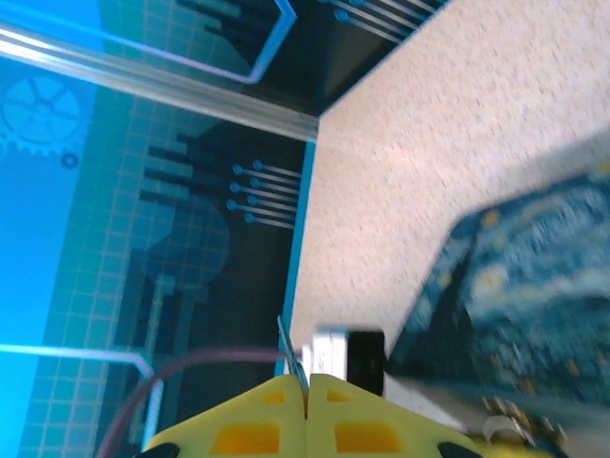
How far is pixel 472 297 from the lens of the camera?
0.225 meters

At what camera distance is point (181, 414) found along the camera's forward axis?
743 millimetres

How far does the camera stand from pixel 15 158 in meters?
0.698

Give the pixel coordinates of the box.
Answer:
(555,280)

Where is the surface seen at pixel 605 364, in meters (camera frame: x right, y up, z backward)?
(0.106, -0.048, -0.145)

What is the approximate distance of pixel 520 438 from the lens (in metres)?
0.173

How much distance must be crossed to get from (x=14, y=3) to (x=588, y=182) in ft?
2.621

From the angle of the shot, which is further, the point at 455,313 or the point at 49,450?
the point at 49,450

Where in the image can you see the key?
[291, 349]

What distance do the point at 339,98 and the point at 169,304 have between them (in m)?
0.484

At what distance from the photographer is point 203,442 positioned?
0.063m

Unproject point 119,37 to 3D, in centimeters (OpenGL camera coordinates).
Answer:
(-30.6, 31.6, -69.1)

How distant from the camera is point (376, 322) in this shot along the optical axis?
0.492 metres

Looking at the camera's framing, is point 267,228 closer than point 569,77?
No

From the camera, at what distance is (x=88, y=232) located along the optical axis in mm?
727

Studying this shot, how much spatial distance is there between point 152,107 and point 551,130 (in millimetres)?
688

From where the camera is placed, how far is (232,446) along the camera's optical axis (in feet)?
0.232

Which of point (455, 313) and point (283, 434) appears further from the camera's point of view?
point (455, 313)

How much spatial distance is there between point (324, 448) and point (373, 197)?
0.514 m
